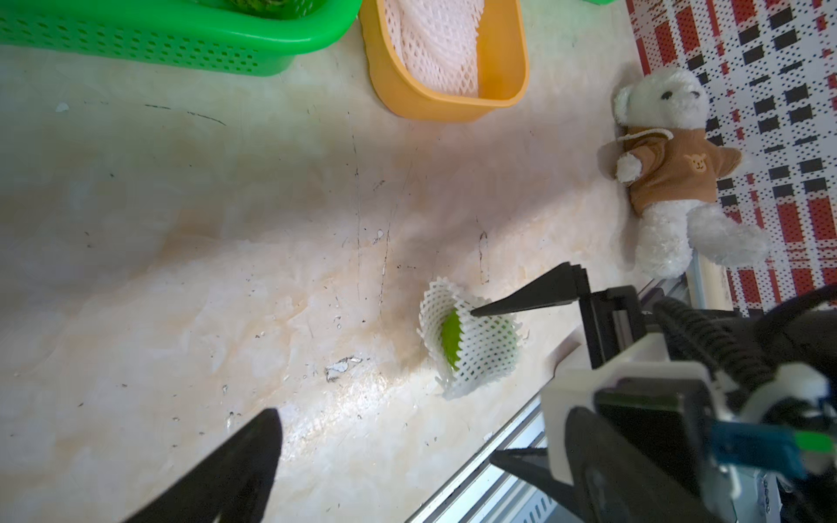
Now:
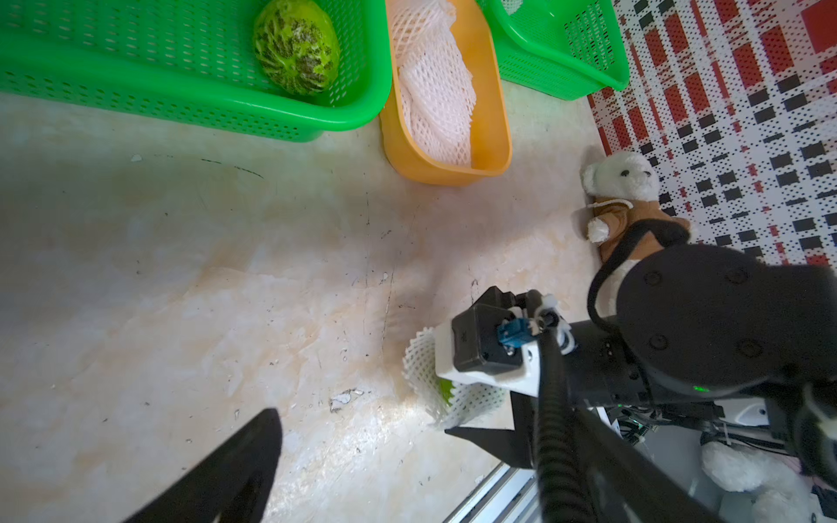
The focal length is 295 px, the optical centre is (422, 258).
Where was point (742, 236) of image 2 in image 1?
[804, 166]
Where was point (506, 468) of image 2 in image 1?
[519, 421]
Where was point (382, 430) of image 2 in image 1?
[383, 396]
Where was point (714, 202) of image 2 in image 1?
[775, 125]
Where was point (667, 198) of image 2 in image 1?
[715, 124]
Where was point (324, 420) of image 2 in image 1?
[320, 390]
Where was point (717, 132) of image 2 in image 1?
[792, 33]
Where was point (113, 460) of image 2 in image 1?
[98, 442]
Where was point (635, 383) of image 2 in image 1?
moved
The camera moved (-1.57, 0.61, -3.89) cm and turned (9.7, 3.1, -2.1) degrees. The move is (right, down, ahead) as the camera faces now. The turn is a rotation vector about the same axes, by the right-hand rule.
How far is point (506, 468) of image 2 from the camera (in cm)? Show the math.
Match in image 1: (519, 421)
Lens distortion: small, but non-square pixels can throw off triangulation
Estimated depth ~ 35.6 cm
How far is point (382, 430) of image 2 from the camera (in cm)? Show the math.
Match in image 1: (383, 396)
Lens distortion: small, but non-square pixels can throw off triangulation
Estimated depth ~ 28.9 cm
